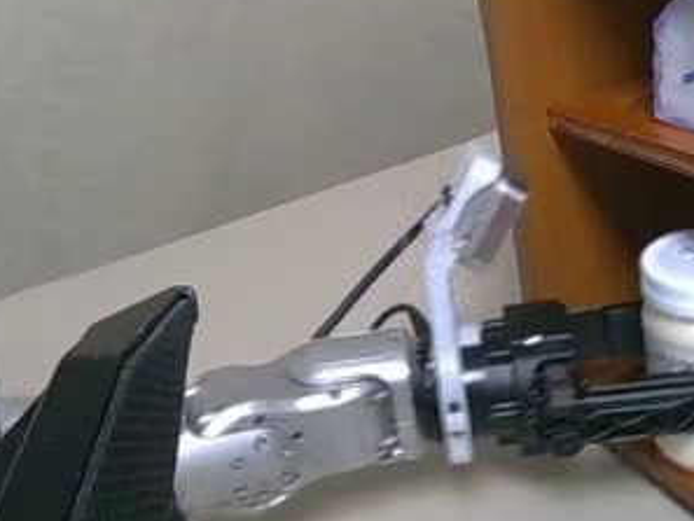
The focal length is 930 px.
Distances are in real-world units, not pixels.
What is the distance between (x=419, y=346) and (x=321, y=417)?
0.161ft

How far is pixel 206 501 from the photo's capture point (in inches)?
14.19

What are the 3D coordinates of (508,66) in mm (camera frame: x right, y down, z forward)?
(64, -76, 360)

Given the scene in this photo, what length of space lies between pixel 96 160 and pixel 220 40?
0.163 m

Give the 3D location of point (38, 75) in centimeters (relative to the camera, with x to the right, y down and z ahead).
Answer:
(-27.7, -16.7, 84.0)

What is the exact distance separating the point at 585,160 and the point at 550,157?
18 millimetres

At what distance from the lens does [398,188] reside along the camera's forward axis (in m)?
0.733

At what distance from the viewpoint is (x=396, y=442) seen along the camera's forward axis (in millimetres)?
371

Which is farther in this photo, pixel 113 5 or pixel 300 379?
pixel 113 5

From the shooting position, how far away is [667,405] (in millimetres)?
346

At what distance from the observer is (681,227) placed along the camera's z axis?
0.422 metres

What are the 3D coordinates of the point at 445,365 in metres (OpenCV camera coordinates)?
(0.038, 0.040, 0.354)

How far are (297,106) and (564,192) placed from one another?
1.892ft

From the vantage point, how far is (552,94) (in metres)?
0.371

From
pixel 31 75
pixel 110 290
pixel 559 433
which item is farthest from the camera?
pixel 31 75

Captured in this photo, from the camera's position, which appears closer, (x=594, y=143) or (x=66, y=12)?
(x=594, y=143)

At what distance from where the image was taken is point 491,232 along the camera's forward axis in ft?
1.147

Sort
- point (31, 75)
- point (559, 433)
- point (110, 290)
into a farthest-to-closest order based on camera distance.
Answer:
point (31, 75) > point (110, 290) > point (559, 433)

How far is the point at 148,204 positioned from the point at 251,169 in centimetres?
10.8

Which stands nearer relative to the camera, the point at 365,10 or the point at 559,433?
the point at 559,433

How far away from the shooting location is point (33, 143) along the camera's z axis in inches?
33.84

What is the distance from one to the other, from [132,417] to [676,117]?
0.944 feet

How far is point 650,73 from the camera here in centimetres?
38.2
